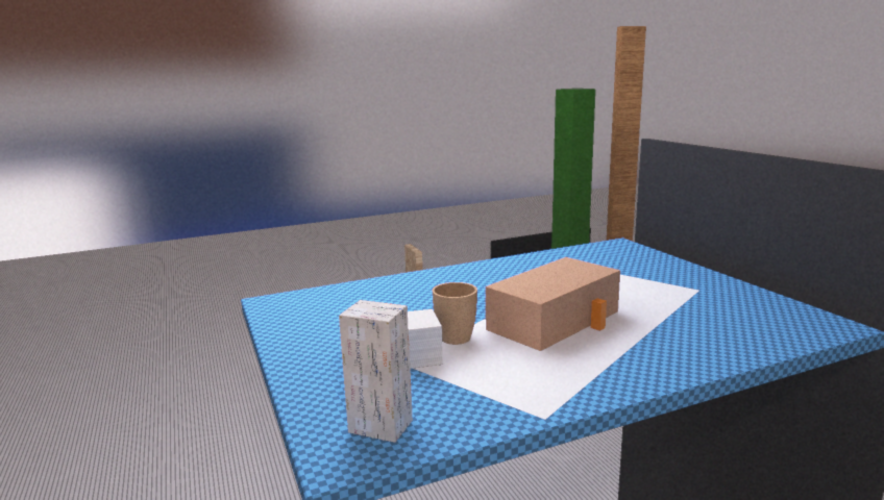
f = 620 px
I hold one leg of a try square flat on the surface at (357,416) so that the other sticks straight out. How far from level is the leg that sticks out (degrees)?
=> 0
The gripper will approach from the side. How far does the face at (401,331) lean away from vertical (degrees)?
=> 0
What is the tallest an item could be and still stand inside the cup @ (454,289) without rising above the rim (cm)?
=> 9
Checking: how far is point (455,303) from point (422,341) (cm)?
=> 9
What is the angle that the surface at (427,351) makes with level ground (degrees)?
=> 90
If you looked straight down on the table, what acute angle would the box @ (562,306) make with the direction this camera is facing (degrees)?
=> 48
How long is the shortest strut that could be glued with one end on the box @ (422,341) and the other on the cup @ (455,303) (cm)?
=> 1
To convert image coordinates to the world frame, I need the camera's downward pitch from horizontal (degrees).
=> 17
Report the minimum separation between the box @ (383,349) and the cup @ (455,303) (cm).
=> 22
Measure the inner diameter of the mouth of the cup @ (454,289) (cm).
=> 7
